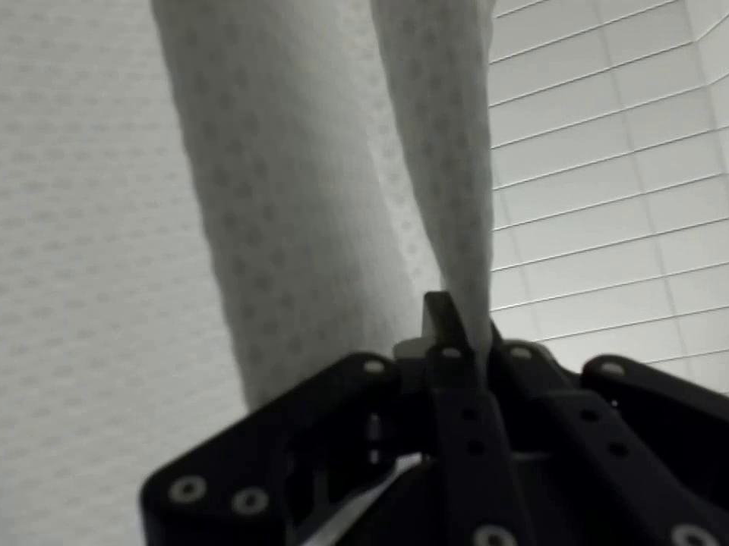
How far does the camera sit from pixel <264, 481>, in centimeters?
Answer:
8.8 centimeters.
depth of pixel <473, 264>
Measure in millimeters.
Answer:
145 millimeters.
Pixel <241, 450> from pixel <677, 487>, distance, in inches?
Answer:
2.6 inches.
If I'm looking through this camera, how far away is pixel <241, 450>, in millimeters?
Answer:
94 millimeters.
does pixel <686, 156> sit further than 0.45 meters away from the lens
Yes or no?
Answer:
Yes.
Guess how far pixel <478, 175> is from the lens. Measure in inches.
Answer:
5.6 inches.
